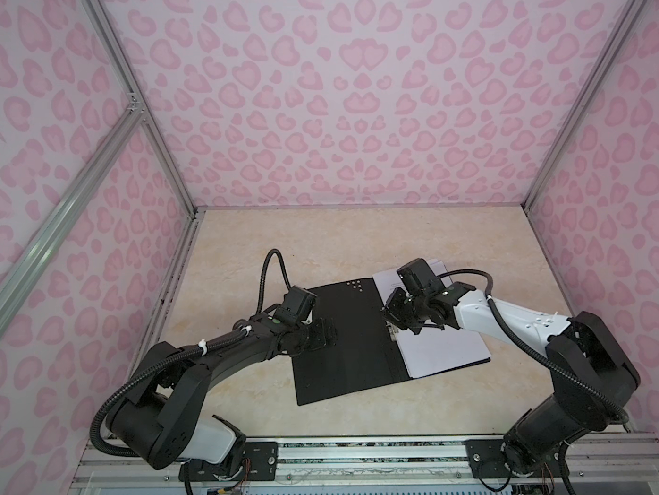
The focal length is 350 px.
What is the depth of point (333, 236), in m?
1.162
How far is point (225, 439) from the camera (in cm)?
62.5
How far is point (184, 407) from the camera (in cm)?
43.2
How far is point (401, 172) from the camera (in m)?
1.165
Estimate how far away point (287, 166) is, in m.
1.142
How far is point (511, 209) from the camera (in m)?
1.241
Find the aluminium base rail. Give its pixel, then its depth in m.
(592, 463), 0.747 m
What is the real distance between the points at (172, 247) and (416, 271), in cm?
84.8
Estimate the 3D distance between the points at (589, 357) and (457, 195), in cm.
79.7
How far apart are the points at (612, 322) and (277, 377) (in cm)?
86.0
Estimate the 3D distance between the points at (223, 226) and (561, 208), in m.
1.088
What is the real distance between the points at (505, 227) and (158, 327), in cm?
111.9
